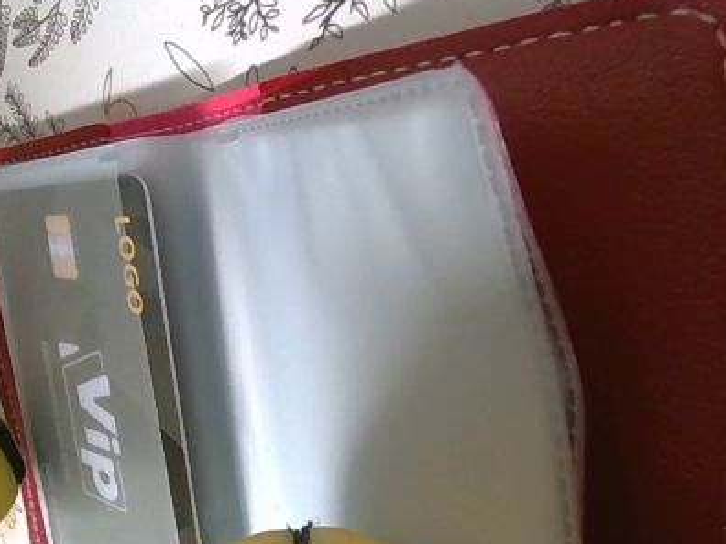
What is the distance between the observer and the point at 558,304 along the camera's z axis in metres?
0.076

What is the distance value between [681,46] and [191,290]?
0.070 metres

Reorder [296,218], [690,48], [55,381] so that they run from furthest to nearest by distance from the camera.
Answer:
[55,381], [296,218], [690,48]

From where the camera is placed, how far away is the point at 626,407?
0.248ft

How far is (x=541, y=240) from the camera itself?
78 millimetres

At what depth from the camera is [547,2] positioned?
0.253 feet

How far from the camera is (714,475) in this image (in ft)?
0.235

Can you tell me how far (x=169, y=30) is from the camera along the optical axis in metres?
0.116

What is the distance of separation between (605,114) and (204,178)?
2.24 inches

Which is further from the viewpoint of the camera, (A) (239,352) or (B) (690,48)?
(A) (239,352)

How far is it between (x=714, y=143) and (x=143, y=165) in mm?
72

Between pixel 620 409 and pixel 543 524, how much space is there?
14 millimetres

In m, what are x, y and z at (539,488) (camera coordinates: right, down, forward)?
(0.018, 0.022, 0.074)

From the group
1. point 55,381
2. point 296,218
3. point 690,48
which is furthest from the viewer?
point 55,381

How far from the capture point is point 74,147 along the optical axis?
5.36 inches

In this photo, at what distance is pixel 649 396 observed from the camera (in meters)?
0.074

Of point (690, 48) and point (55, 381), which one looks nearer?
point (690, 48)

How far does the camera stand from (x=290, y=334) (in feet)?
0.315

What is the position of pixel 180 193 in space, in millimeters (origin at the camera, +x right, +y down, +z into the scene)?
(-27, -12, 105)

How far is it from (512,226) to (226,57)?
5.7cm

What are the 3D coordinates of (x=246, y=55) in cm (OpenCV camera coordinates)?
(-1.7, -3.2, 10.6)

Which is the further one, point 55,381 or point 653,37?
point 55,381

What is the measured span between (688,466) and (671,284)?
18mm
